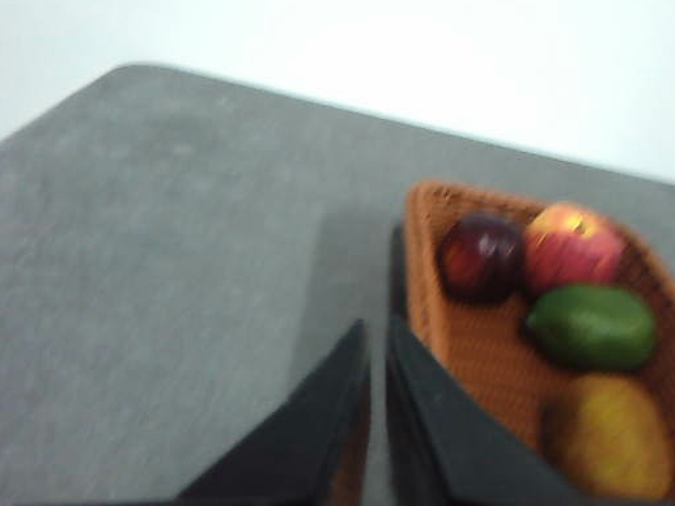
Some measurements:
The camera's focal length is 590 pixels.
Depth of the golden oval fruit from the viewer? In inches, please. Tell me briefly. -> 11.4 inches.
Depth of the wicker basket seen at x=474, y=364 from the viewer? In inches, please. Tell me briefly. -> 14.8 inches.
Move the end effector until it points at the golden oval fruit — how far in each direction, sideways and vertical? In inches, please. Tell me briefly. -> Shift it 4.4 inches right and 5.5 inches down.
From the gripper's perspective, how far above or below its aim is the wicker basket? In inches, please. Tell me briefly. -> 6.4 inches down in the tool frame.
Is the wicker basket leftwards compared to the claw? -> Nope.
